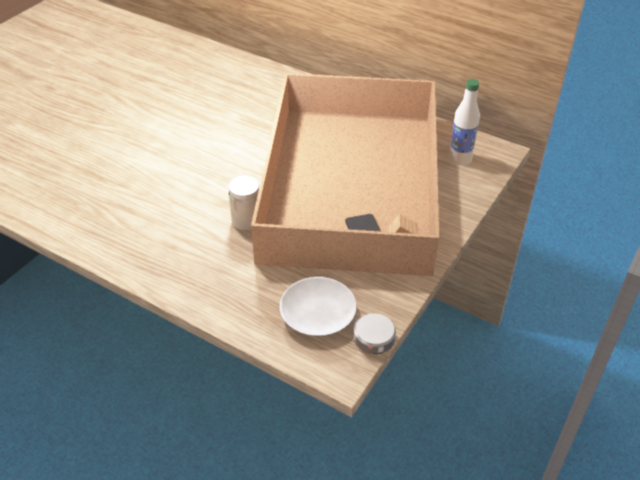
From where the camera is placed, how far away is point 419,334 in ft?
8.782

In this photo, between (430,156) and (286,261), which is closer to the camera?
(286,261)

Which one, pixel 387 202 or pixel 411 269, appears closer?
pixel 411 269

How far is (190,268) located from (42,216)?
16.19 inches

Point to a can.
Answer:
(374, 334)

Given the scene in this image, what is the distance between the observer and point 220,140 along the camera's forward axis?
6.735 feet

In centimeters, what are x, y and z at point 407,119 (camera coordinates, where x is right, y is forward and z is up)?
(24.1, 211.8, 33.2)

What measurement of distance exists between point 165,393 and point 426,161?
1.167 m

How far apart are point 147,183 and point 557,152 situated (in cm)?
211.7

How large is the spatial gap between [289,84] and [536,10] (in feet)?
2.175

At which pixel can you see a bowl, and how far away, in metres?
[317, 306], 1.633 metres

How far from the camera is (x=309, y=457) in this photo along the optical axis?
7.665 feet

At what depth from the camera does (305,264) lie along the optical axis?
1711 millimetres

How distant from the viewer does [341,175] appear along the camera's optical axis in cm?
194.5

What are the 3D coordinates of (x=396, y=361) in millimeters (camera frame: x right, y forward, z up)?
(258, 2594, -410)

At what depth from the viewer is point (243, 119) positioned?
2.121 m

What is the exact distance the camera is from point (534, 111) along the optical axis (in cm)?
210.0

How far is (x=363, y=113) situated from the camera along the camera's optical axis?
212.9 centimetres

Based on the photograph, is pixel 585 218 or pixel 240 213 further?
pixel 585 218
